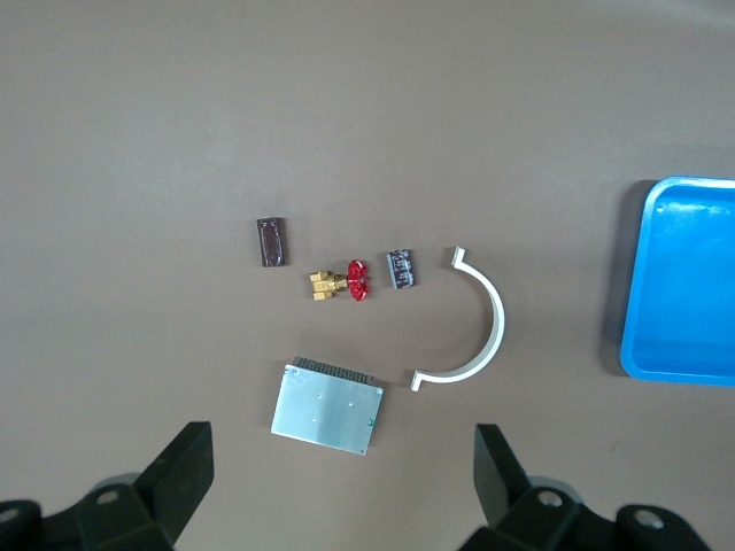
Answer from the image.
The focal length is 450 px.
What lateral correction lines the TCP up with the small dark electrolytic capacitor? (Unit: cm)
4.8 right

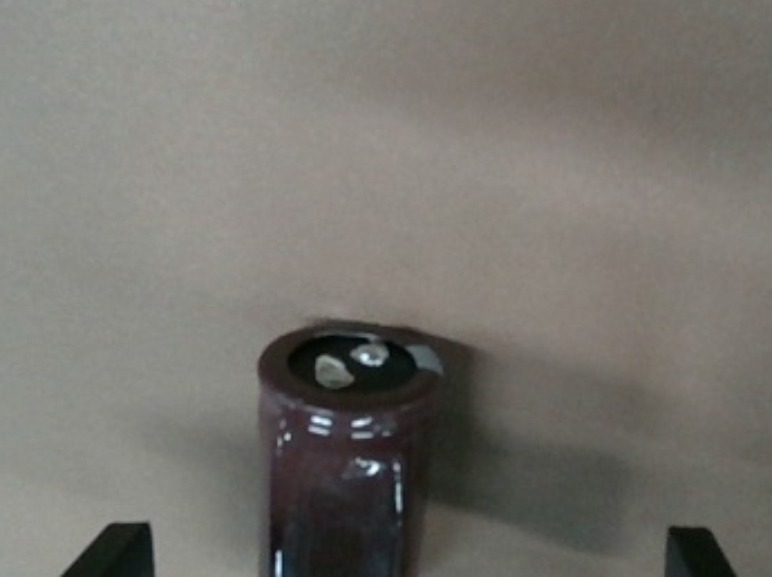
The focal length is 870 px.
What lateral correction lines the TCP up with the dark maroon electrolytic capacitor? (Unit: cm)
0.9 left

